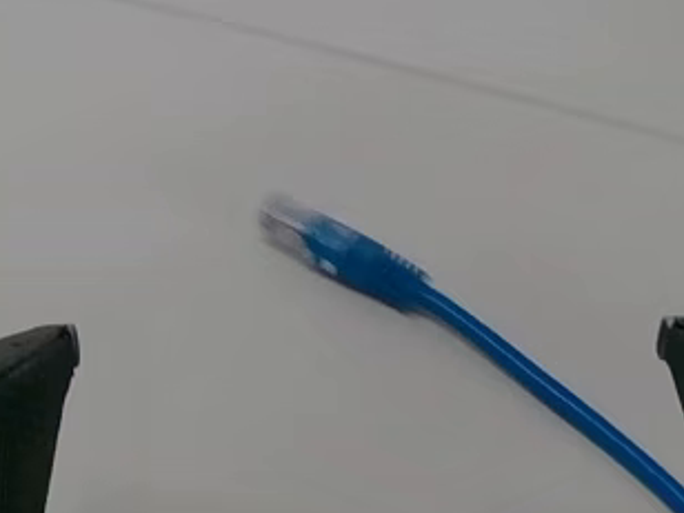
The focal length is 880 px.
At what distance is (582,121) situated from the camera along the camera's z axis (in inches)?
11.24

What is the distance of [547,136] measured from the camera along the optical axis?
276 mm

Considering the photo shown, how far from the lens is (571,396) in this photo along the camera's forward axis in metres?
0.196

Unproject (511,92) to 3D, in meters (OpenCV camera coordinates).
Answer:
(0.055, -0.053, 0.289)

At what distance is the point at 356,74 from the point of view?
11.00 inches

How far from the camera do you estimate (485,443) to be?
7.42 inches

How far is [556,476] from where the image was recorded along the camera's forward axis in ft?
0.602

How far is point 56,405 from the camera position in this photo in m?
0.093

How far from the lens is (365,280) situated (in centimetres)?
20.7

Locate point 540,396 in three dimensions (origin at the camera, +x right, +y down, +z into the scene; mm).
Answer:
(44, 32, 199)

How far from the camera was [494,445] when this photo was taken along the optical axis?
0.189m
